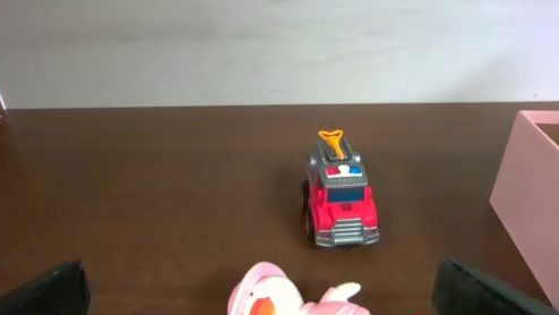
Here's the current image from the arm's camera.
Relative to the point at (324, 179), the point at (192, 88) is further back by 294mm.
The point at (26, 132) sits 581mm from the camera.
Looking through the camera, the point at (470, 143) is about 495mm away.
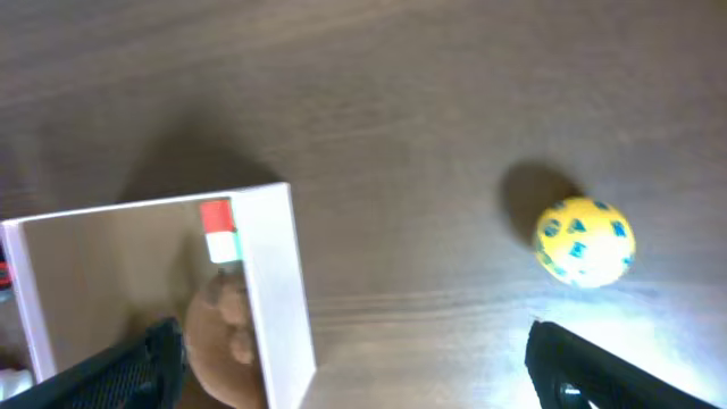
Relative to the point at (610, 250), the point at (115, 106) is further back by 105mm.
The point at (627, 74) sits 296mm from the camera.
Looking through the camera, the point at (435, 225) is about 329mm away.
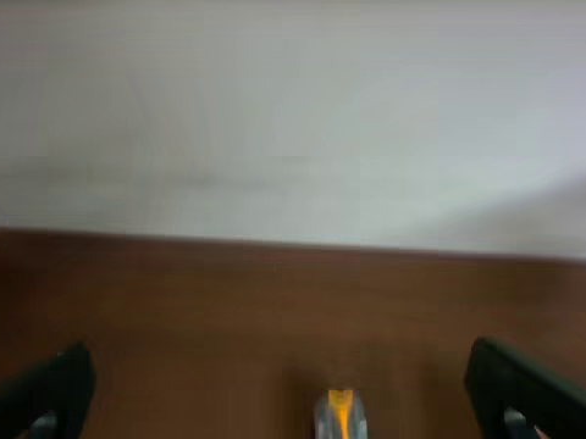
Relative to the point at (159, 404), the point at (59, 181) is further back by 98mm.
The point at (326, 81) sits 423mm from the camera.
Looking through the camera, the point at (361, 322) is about 538mm away.
